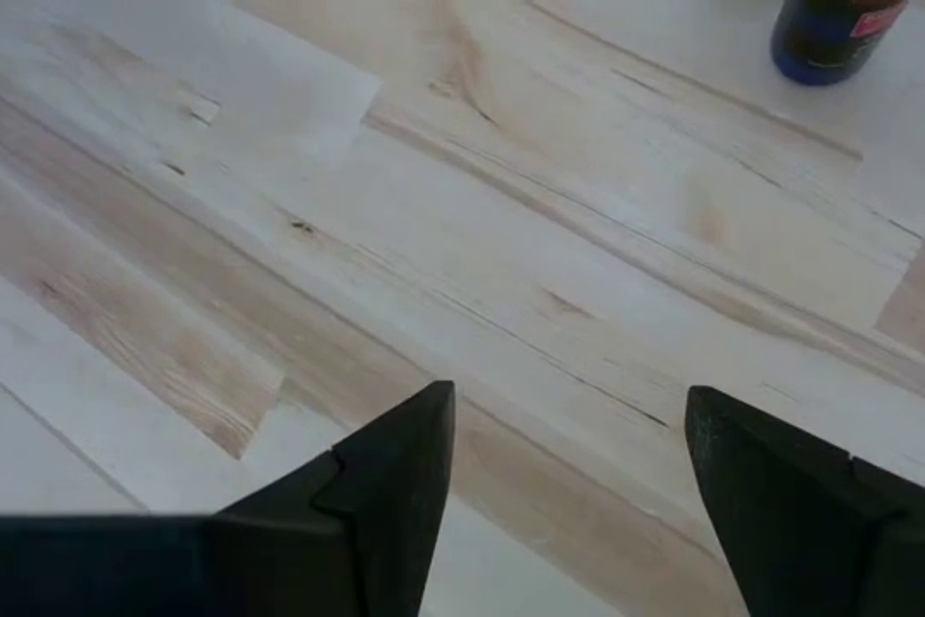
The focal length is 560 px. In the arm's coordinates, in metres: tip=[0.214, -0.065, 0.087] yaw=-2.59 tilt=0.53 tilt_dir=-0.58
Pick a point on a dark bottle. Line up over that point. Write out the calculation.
Dark bottle: pixel (831, 31)
Spot straight below the gripper: (616, 391)
Gap right in the picture ≈ 0.070 m
Gap up in the picture ≈ 0.110 m
Picture right, in the arm's axes = (cos(yaw), sin(yaw)) = (cos(-2.59), sin(-2.59)) = (-0.852, -0.524)
Picture up, in the arm's axes = (-sin(yaw), cos(yaw)) = (0.524, -0.852)
Move = gap right · picture right + gap up · picture up = 0.070 · (-0.852, -0.524) + 0.110 · (0.524, -0.852) = (-0.002, -0.130) m
Goal = tip + move = (0.214, -0.065) + (-0.002, -0.130) = (0.212, -0.195) m
Distance to move = √((-0.002)² + (-0.130)²) = 0.130 m
Already lined up (within 0.02 m)? 0.130 ≥ 0.02, so no
